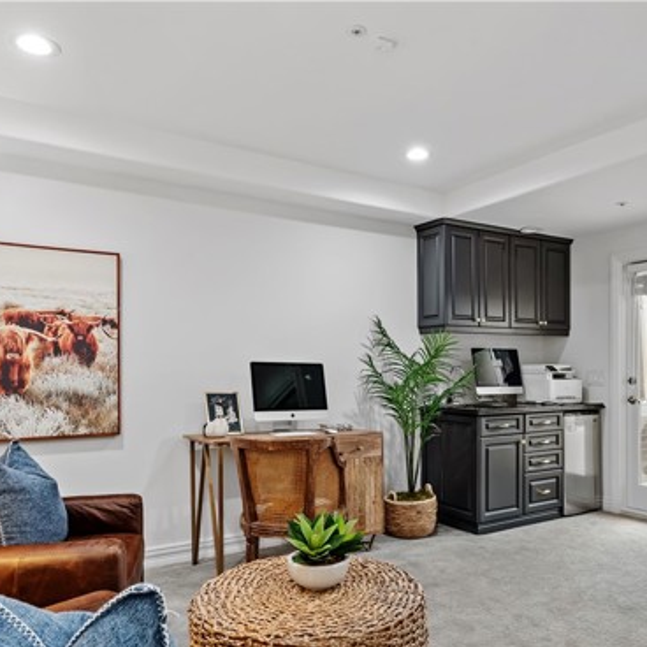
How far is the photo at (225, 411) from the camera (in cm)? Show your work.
Opposite edges: (229, 392), (229, 432)
Real size: about 25.5 cm
Apparent size = 432 - 392 = 40 px
Focal length: about 590 px
Distance = focal length * real size / apparent size = 590 * 25.5 / 40 = 376.1 cm
